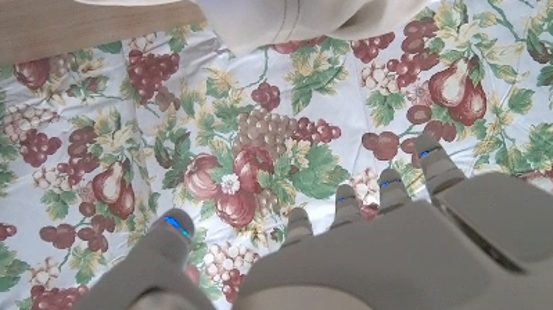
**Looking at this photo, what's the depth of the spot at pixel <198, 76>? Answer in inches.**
18.6 inches or so.

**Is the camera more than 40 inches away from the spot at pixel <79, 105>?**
nope

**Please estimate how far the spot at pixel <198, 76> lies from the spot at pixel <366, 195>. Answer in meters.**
Roughly 0.302 meters in a straight line.

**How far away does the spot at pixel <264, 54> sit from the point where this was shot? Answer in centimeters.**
Looks like 46.5 centimeters.

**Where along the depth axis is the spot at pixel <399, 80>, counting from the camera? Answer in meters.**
I'd say 0.437 meters.

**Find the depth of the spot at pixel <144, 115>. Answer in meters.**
It's 0.495 meters away.

